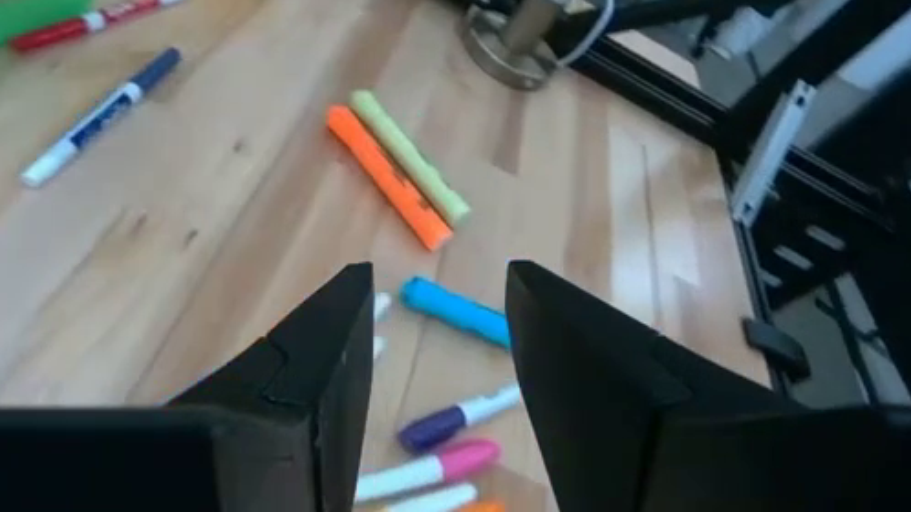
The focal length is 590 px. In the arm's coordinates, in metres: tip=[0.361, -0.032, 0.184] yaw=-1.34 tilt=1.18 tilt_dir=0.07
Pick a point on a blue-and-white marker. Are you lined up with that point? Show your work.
Blue-and-white marker: at (125, 97)
Where the gripper would land if it went straight down: below the picture
Offset right in the picture ≈ -0.116 m
Offset up in the picture ≈ 0.224 m
Picture right, in the arm's axes = (cos(yaw), sin(yaw)) = (cos(-1.34), sin(-1.34)) = (0.229, -0.973)
Picture up, in the arm's axes = (-sin(yaw), cos(yaw)) = (0.973, 0.229)
Move = offset right × picture right + offset up × picture up = -0.116 × (0.229, -0.973) + 0.224 × (0.973, 0.229) = (0.191, 0.164) m
New position = tip + move = (0.361, -0.032) + (0.191, 0.164) = (0.552, 0.132) m
Distance to move = √(0.191² + 0.164²) = 0.252 m
Lined up (within 0.02 m)? 0.252 ≥ 0.02, so no
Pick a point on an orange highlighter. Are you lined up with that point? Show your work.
Orange highlighter: at (394, 183)
Where the gripper would land if it went straight down: below the picture
Offset right in the picture ≈ 0.057 m
Offset up in the picture ≈ 0.217 m
Picture right, in the arm's axes = (cos(yaw), sin(yaw)) = (cos(-1.34), sin(-1.34)) = (0.229, -0.973)
Picture up, in the arm's axes = (-sin(yaw), cos(yaw)) = (0.973, 0.229)
Move = offset right × picture right + offset up × picture up = 0.057 × (0.229, -0.973) + 0.217 × (0.973, 0.229) = (0.224, -0.006) m
New position = tip + move = (0.361, -0.032) + (0.224, -0.006) = (0.585, -0.038) m
Distance to move = √(0.224² + (-0.006)²) = 0.224 m
Lined up (within 0.02 m)? 0.224 ≥ 0.02, so no
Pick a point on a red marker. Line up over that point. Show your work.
Red marker: at (88, 24)
Where the gripper would land if it went straight down: below the picture
Offset right in the picture ≈ -0.154 m
Offset up in the picture ≈ 0.276 m
Picture right, in the arm's axes = (cos(yaw), sin(yaw)) = (cos(-1.34), sin(-1.34)) = (0.229, -0.973)
Picture up, in the arm's axes = (-sin(yaw), cos(yaw)) = (0.973, 0.229)
Move = offset right × picture right + offset up × picture up = -0.154 × (0.229, -0.973) + 0.276 × (0.973, 0.229) = (0.233, 0.213) m
New position = tip + move = (0.361, -0.032) + (0.233, 0.213) = (0.594, 0.181) m
Distance to move = √(0.233² + 0.213²) = 0.316 m
Lined up before moving (within 0.02 m)? 0.316 ≥ 0.02, so no
